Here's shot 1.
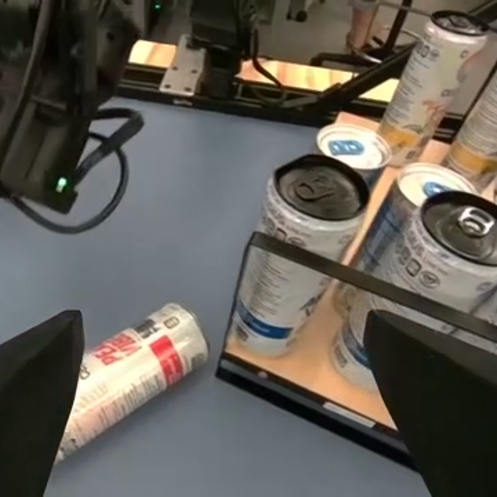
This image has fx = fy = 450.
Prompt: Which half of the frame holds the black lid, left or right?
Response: right

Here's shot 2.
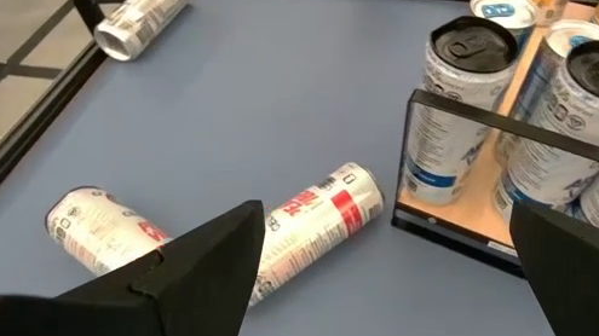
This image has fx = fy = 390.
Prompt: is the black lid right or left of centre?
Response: right

